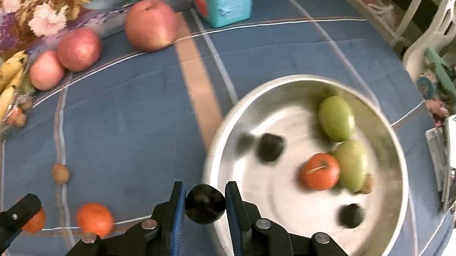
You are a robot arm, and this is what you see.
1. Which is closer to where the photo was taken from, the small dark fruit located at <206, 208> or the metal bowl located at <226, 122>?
The small dark fruit
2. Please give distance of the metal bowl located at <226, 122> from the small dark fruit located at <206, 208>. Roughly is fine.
Approx. 9 cm
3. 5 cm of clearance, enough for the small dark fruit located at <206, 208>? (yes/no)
Yes
